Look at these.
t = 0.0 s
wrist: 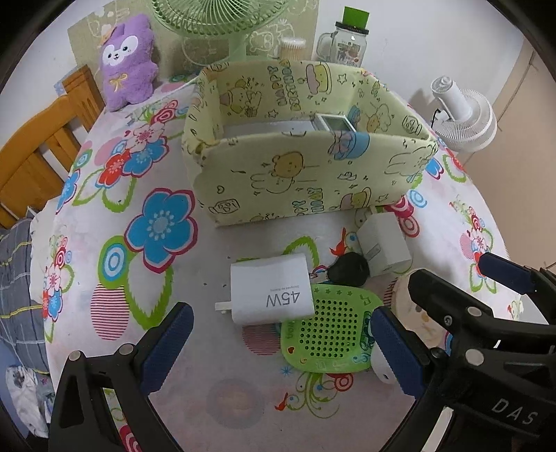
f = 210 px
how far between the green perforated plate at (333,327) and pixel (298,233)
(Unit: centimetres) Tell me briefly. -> Just about 8.9 centimetres.
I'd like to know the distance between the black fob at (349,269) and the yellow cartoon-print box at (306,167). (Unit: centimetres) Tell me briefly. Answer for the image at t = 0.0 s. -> Somewhere around 9.9 centimetres.
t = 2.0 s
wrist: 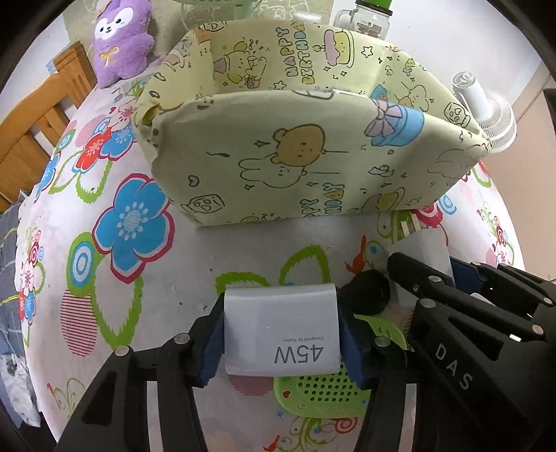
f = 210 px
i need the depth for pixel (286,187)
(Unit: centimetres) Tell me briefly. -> Roughly 10.5 centimetres.
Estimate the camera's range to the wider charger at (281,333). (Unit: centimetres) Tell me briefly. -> Estimated at 9.3 centimetres.
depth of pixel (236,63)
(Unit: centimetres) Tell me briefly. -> I'd estimate 14.1 centimetres.
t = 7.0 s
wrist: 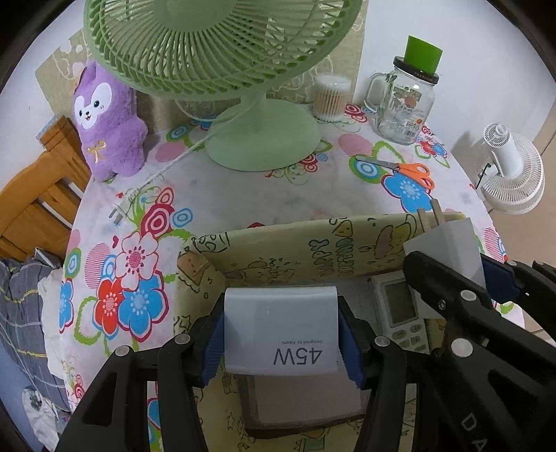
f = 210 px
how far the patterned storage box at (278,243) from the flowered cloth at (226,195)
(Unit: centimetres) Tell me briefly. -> roughly 15.5 centimetres
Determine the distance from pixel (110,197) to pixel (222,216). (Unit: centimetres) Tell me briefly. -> They're about 21.1 centimetres apart.
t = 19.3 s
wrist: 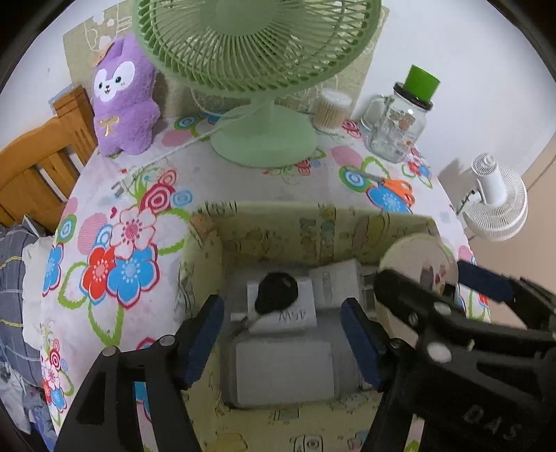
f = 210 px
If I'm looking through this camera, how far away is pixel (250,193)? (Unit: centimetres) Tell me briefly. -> Somewhere near 26.3 centimetres.
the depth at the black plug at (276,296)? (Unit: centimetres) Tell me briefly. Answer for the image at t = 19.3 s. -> It's 16.8 centimetres away.
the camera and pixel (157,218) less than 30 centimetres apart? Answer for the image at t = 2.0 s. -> Yes.
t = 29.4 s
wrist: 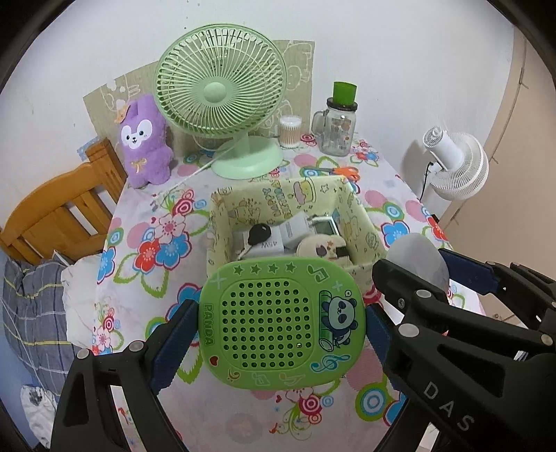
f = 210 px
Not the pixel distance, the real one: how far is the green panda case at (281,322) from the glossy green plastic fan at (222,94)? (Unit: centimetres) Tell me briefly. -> Just about 31.0 centimetres.
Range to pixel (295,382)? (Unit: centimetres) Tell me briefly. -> Its depth is about 9.4 centimetres.
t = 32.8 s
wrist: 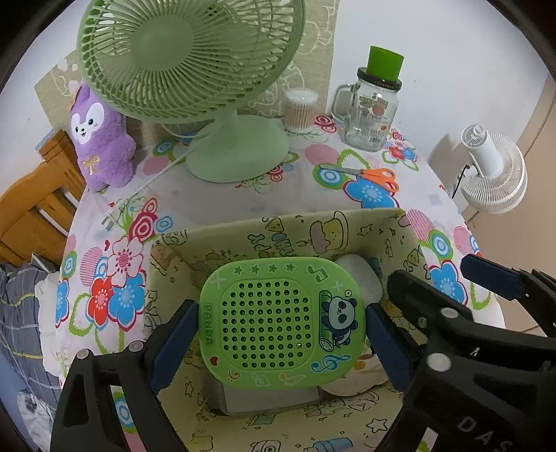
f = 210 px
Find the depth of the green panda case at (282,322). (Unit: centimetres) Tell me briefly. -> About 10.5 centimetres.
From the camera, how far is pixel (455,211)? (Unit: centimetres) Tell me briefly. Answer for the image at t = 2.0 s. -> Somewhere near 17.3 centimetres.
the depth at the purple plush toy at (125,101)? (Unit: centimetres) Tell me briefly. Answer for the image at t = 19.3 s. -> 20.2 centimetres, roughly.
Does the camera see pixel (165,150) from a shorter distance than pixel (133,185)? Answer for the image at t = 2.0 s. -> Yes.
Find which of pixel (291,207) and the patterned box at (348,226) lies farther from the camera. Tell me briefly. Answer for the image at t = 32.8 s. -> I think pixel (291,207).
